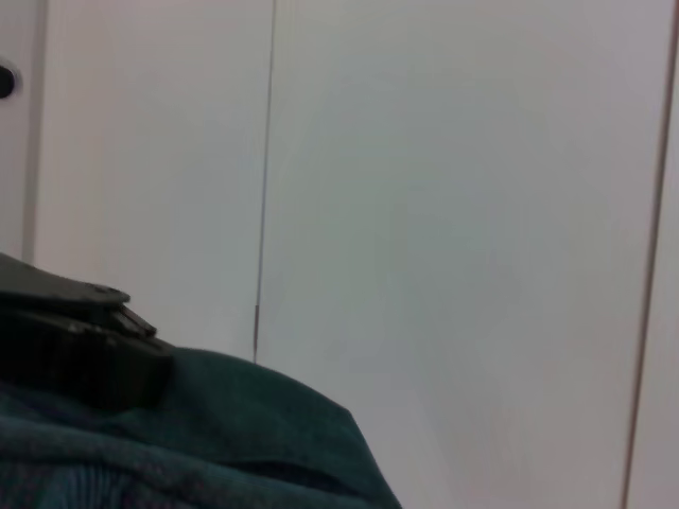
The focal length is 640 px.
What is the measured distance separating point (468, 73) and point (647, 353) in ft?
0.693

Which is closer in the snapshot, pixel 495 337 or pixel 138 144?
pixel 495 337

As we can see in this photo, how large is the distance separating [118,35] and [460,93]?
53.3 cm

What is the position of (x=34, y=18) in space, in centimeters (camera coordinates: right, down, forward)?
(-49.6, -37.9, 102.9)

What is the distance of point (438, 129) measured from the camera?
0.455 m

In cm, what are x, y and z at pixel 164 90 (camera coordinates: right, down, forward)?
(-20.3, -18.5, 72.1)

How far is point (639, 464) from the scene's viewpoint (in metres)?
0.377

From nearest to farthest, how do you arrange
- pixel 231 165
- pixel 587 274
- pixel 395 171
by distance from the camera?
pixel 587 274
pixel 395 171
pixel 231 165

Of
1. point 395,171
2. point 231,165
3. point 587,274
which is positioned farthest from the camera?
point 231,165

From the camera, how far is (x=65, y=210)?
94.2 cm

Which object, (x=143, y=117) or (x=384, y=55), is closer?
(x=384, y=55)

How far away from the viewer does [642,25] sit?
35.8cm

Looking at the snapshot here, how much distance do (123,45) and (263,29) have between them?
28.3 cm

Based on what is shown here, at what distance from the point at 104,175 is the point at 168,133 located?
16.9 cm

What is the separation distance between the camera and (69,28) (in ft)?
3.005

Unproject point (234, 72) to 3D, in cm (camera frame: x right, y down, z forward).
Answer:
(-10.8, -17.9, 62.5)

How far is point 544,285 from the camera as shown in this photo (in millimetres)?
406

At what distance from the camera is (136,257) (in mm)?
779

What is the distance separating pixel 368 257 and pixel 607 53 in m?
0.221

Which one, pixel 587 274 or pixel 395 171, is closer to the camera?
pixel 587 274

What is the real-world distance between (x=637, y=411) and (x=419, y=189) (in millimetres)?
203

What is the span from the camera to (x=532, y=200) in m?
0.409

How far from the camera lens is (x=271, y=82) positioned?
586mm
